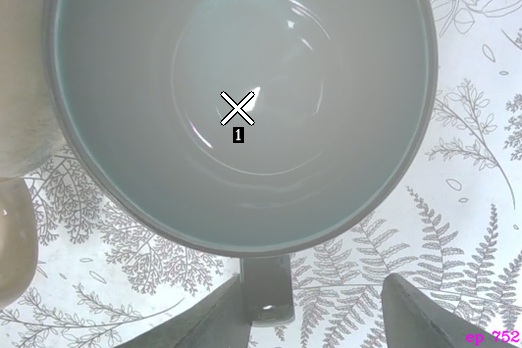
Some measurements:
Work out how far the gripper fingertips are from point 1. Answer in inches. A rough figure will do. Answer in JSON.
{"value_in": 3}
